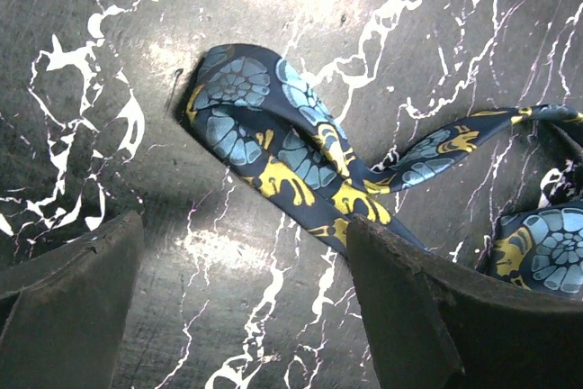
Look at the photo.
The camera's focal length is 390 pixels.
Q: lateral offset of the fabric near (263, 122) from the end effector's fingertips. Tell me briefly. Answer: Roughly 0.009 m right.
would 0.1 m of forward travel leave the gripper short of the fabric
(Y/N) Answer: N
